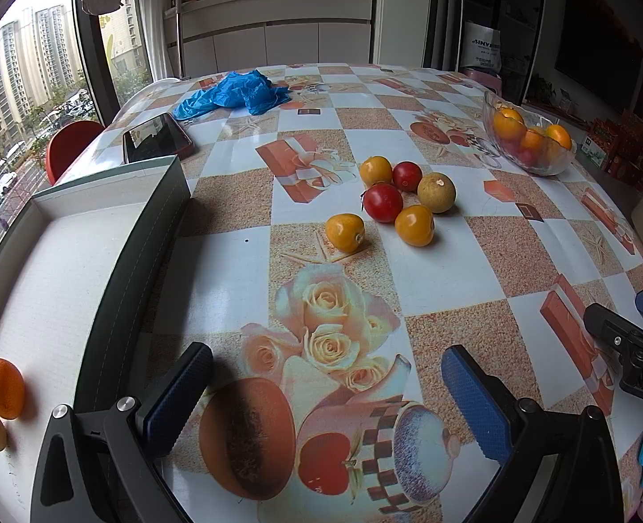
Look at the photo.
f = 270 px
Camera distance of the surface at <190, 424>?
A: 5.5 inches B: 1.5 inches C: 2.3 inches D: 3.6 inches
D
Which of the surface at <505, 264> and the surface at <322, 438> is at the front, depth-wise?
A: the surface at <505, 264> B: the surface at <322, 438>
B
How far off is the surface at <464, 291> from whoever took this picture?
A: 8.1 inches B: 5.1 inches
B
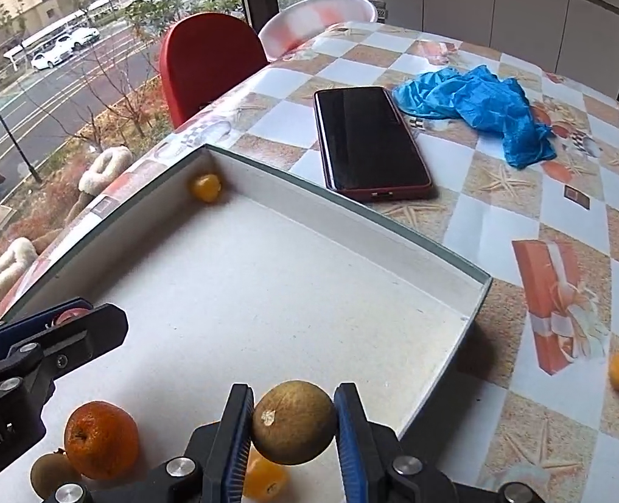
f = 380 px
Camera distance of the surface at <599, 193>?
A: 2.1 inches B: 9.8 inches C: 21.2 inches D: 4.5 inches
B
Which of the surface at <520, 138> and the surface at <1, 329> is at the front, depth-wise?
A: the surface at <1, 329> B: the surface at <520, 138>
A
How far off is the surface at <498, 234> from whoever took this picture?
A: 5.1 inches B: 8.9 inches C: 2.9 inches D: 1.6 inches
B
